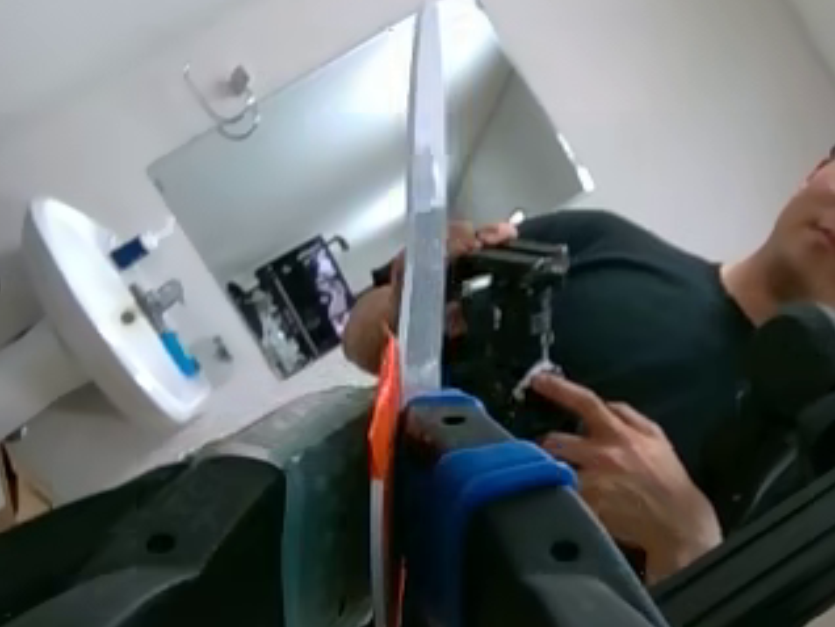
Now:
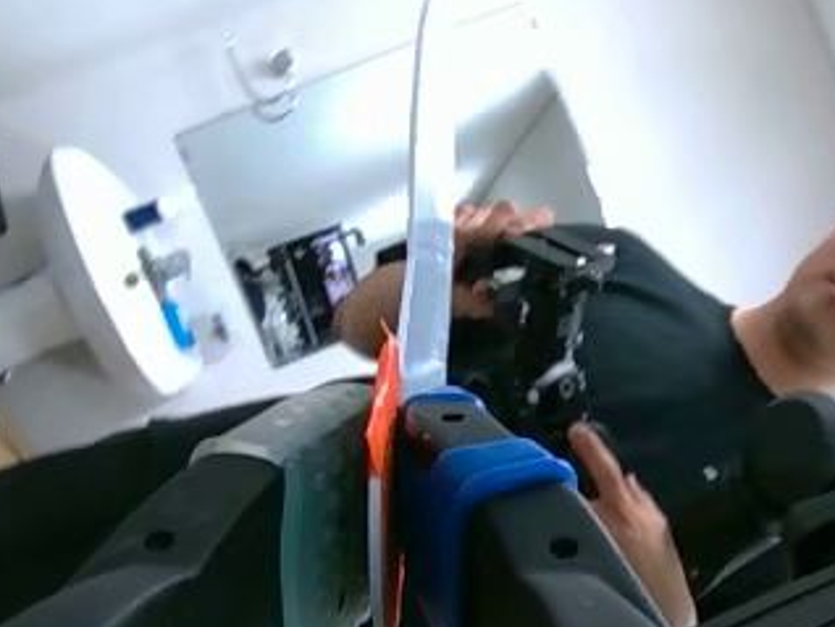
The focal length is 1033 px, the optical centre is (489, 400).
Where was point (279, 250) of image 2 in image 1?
[266, 269]
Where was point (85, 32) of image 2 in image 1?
[43, 81]
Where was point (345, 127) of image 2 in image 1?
[312, 134]
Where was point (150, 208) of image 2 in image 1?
[135, 244]
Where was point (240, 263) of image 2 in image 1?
[231, 286]
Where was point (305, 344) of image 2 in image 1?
[307, 357]
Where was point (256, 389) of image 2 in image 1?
[264, 403]
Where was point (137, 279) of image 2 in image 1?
[133, 315]
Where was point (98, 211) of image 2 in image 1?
[84, 255]
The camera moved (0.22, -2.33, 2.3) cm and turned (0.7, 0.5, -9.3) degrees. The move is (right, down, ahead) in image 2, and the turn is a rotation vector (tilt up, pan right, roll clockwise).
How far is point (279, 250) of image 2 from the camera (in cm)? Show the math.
In image 1: (266, 269)
Lens distortion: small
Without the rotation = (266, 269) rotated by (-0.7, -0.5, 9.3) degrees = (280, 246)
Shift in y = 246 - 250 = -4 px, too small to triangulate
Depth ~ 263.9 cm
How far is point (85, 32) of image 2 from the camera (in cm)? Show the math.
In image 1: (43, 81)
Lens distortion: small
Without the rotation = (43, 81) rotated by (-0.7, -0.5, 9.3) degrees = (91, 25)
Shift in y = 25 - 32 = -7 px, too small to triangulate
Depth ~ 213.7 cm
